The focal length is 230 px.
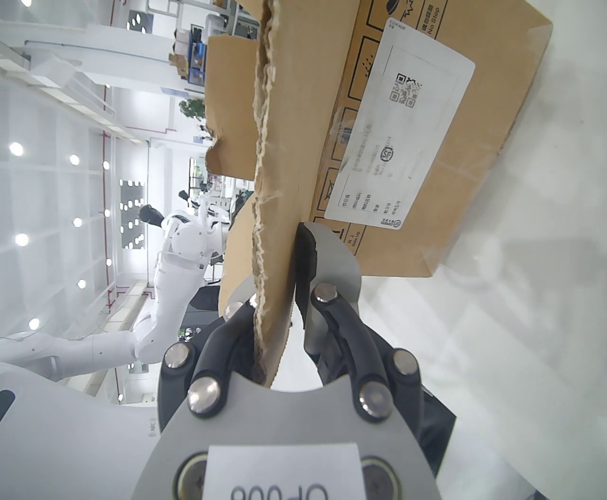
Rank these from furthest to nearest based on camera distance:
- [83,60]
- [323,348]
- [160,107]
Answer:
[160,107]
[83,60]
[323,348]

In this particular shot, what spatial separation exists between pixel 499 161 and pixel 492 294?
0.124 meters

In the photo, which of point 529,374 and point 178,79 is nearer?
point 529,374

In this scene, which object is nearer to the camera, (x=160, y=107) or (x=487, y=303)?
(x=487, y=303)

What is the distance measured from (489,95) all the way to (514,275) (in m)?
0.148

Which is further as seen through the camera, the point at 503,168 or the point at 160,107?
the point at 160,107

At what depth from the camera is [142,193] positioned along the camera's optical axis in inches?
253.68

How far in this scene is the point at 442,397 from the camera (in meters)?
0.234

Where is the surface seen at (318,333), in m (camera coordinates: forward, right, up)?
(0.083, 0.007, -0.034)

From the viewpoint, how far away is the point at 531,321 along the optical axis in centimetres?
16.8

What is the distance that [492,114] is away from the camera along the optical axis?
16.5cm

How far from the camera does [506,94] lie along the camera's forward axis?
0.160 metres

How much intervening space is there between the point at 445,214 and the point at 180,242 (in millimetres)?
491

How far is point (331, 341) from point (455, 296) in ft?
0.723

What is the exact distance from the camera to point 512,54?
5.71 inches

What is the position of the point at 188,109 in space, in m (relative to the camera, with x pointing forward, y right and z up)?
(5.131, -2.552, 3.096)

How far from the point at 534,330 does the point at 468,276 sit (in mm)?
69

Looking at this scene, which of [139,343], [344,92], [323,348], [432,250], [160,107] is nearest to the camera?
[323,348]

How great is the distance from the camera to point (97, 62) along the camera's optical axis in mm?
3841

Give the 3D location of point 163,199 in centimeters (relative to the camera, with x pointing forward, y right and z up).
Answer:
(661.6, -399.0, 126.4)

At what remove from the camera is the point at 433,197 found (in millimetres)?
192

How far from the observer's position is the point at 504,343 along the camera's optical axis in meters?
0.186

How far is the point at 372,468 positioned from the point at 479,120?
0.226 meters
